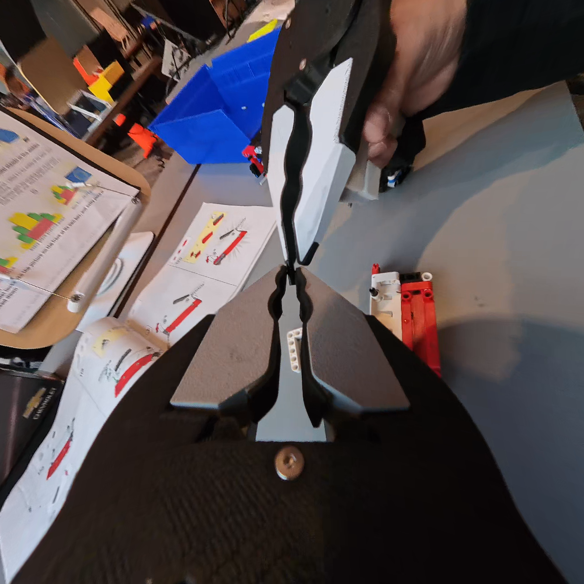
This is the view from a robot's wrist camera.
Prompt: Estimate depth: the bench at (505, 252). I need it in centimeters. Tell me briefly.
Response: The bench at (505, 252) sits about 19.6 cm away.

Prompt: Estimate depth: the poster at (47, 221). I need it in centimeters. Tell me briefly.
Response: The poster at (47, 221) sits about 36.4 cm away.

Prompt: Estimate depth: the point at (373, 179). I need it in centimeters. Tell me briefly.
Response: The point at (373, 179) sits about 15.9 cm away.

